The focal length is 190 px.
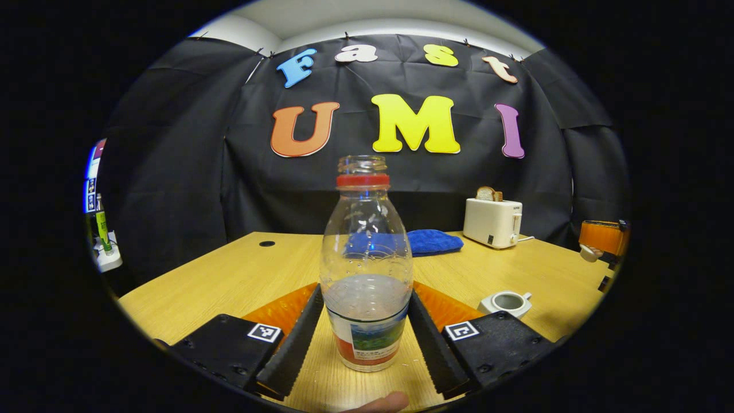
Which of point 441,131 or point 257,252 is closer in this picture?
point 257,252

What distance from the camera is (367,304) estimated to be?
0.096 m

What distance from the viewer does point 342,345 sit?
0.108 m

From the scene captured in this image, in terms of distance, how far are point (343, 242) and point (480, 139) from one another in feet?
2.642

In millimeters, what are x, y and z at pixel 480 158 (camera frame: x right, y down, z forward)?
(473, -246, 628)

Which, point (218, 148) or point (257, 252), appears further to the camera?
point (218, 148)

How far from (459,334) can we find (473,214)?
592mm

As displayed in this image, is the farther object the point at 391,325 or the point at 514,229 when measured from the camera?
the point at 514,229

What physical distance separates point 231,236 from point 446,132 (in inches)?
40.99

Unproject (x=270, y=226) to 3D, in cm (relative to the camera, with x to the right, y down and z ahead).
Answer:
(-40.1, 7.6, 68.9)

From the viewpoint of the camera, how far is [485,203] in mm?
492

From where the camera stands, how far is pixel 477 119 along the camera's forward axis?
607mm

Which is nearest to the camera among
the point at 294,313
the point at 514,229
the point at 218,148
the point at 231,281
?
the point at 294,313

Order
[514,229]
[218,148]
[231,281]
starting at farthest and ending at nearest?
[218,148]
[514,229]
[231,281]

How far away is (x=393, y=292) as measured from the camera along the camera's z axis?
0.331 ft

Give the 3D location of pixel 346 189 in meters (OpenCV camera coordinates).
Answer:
(-0.012, -0.014, 0.106)

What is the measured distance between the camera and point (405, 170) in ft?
2.045

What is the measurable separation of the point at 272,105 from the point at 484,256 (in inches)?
40.72

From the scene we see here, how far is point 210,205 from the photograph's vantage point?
22.01 inches

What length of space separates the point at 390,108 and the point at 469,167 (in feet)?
1.336

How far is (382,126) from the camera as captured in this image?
2.003 feet

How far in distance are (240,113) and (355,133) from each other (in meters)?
0.594

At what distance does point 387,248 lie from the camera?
101mm
